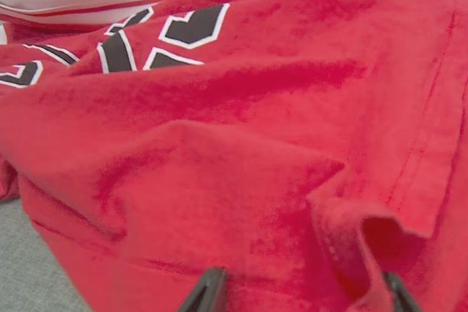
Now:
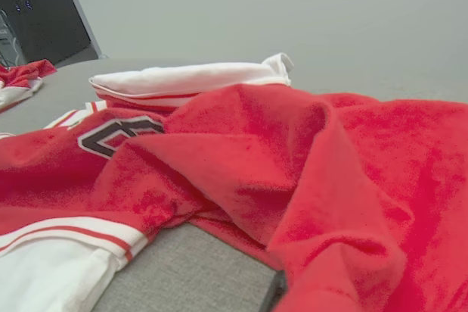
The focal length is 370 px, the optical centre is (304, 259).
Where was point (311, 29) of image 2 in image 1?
out of view
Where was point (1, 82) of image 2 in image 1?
out of view
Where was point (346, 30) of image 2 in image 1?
out of view
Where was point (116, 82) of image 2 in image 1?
out of view
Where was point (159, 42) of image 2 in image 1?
out of view
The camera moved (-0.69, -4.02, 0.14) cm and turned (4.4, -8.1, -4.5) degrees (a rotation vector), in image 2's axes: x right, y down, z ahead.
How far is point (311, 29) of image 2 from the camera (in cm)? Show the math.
Same point in image 1: out of view, so can't triangulate
Depth by eye: about 66.7 cm
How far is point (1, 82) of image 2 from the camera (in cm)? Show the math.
Same point in image 1: out of view, so can't triangulate
Depth by eye: about 41.2 cm
